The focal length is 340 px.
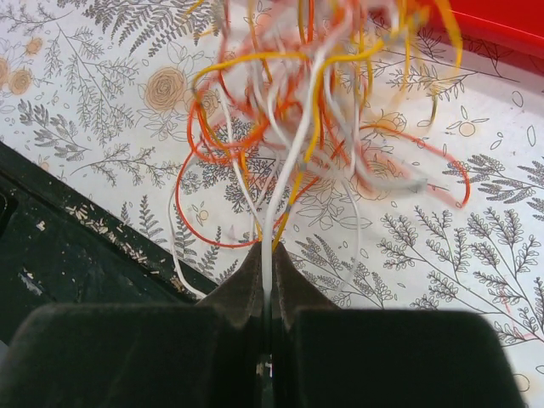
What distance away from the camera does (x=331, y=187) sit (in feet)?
0.745

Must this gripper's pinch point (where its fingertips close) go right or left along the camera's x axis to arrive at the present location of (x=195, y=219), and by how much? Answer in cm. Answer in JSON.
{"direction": "left", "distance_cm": 5.7}

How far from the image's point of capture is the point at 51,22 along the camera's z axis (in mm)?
335

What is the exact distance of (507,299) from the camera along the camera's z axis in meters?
0.188

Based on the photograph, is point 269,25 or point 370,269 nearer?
point 370,269

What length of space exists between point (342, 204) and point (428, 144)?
0.067 metres

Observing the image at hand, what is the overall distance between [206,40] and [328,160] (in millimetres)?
149

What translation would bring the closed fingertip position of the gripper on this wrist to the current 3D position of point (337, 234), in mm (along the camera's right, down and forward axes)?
(44, -2, 72)

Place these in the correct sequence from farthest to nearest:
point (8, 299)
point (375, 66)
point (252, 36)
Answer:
point (8, 299), point (252, 36), point (375, 66)

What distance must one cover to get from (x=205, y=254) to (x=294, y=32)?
18.1 centimetres

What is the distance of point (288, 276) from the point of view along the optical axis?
0.101m

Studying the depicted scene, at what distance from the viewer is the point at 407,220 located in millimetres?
210

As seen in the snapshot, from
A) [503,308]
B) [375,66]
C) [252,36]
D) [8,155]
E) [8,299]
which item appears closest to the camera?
[503,308]

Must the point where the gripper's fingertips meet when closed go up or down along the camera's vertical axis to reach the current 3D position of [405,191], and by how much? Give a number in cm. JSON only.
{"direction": "up", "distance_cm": 2.9}

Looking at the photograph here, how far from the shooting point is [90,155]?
0.960ft

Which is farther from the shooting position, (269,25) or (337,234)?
(269,25)

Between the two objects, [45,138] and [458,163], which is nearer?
[458,163]

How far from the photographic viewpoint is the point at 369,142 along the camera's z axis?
225 mm

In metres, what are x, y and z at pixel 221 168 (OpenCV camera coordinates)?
(-0.039, -0.030, 0.253)

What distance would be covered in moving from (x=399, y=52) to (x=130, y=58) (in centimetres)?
22.7

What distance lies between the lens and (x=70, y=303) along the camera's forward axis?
10.90 inches

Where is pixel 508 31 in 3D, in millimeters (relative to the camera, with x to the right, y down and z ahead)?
(129, -96, 180)

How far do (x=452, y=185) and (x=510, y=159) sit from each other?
0.117 ft

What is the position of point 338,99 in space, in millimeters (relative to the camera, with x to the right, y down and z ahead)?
(46, -75, 233)

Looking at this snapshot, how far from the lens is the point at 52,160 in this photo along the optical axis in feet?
1.000

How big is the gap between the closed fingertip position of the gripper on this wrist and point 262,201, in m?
0.092

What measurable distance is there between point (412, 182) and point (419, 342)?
19.8 centimetres
